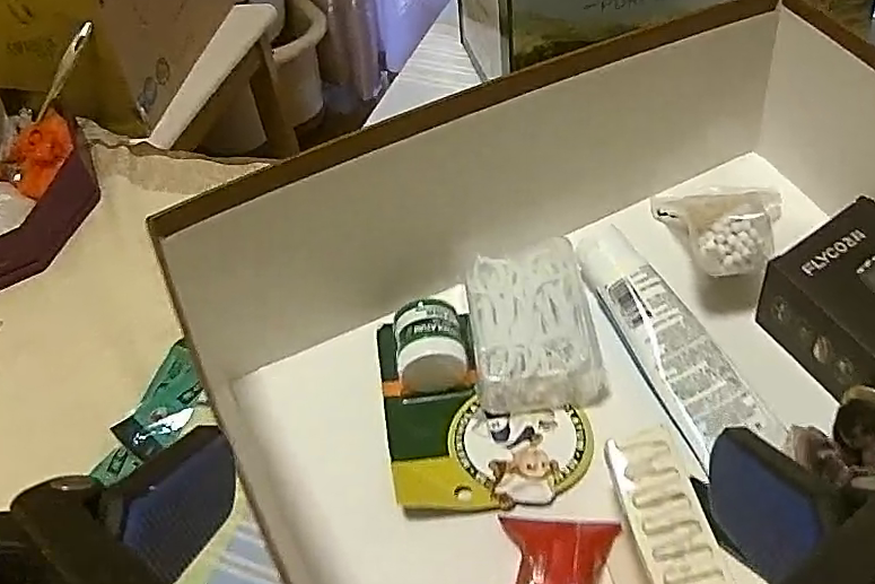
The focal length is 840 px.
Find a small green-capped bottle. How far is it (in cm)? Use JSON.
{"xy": [428, 345], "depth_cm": 37.6}
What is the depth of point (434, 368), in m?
0.380
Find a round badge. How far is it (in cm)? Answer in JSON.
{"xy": [491, 445], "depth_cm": 37.0}
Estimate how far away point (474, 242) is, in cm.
42.4
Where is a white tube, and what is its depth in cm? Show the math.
Location: (670, 345)
Endpoints: (637, 365), (701, 323)
Size in the image = √((701 - 637)² + (365 - 323)²) = 77 px
Actual size ≈ 3.7 cm
Distance = focal length · actual size / size in the image = 840 · 3.7 / 77 = 40.4 cm
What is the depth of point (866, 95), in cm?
39.2
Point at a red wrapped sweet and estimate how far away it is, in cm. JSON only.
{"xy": [558, 581], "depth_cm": 30.6}
